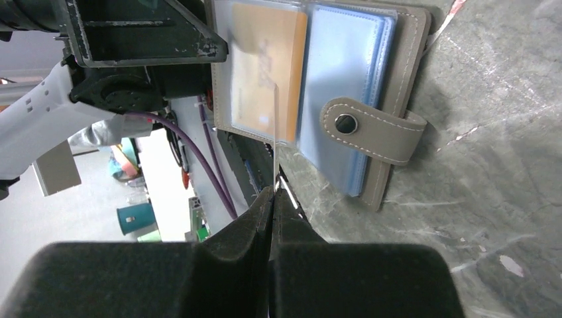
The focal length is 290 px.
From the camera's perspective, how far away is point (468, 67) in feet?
0.34

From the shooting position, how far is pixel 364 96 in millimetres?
136

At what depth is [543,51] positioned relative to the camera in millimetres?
85

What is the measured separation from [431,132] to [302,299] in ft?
0.38

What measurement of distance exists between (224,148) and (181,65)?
0.413 feet

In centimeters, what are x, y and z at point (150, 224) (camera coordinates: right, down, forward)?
(-125.2, 62.2, 264.6)

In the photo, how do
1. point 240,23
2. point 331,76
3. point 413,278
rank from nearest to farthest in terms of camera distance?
point 413,278, point 331,76, point 240,23

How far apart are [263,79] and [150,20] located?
0.252 feet

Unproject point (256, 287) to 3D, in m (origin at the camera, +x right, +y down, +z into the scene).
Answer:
(-0.006, 0.027, 0.060)

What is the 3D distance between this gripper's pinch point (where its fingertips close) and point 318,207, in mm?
85

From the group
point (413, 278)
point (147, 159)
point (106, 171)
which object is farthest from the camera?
point (106, 171)

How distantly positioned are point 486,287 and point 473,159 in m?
0.06

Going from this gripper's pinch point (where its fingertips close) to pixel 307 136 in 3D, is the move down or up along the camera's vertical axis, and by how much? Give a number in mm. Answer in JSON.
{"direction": "up", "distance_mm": 33}

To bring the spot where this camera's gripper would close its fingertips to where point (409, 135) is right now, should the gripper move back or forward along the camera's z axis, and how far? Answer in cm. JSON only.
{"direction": "back", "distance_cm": 3.3}

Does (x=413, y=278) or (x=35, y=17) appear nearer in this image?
(x=413, y=278)

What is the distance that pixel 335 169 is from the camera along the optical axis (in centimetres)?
17.2

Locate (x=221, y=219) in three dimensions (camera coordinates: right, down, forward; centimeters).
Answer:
(-13.0, 12.5, 57.8)

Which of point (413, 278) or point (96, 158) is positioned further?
point (96, 158)

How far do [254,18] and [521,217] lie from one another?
17.0 centimetres

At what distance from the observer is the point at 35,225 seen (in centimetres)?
264.2

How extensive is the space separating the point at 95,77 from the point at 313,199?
256mm

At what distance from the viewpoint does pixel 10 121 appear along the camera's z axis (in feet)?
1.07

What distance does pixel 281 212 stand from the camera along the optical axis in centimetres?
10.7

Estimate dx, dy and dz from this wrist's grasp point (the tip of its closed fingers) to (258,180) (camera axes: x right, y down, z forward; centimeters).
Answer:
(-2.5, 0.7, 17.6)

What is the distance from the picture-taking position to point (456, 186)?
120 millimetres

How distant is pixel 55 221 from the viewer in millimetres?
2661

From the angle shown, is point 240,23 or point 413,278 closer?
point 413,278
